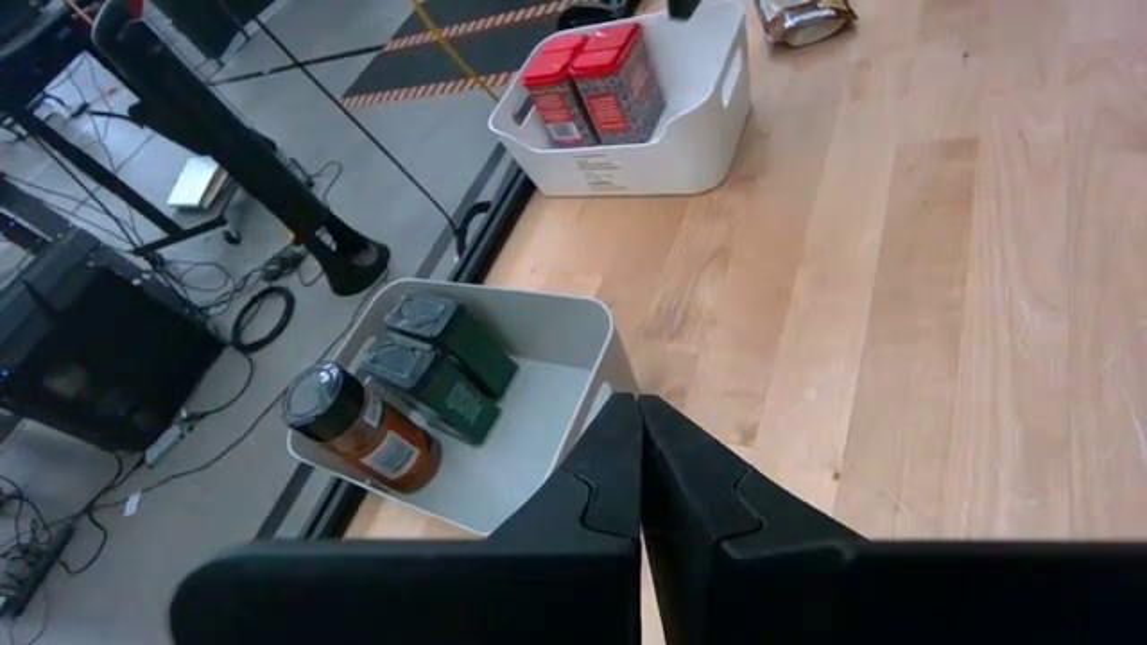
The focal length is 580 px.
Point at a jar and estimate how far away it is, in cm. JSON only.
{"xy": [332, 409], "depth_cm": 32.5}
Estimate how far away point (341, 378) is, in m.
0.331
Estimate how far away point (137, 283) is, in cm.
198.9
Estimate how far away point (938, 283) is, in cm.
33.8
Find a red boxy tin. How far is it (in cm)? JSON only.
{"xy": [612, 70], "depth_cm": 46.2}
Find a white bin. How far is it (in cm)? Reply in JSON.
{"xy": [674, 163], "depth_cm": 43.5}
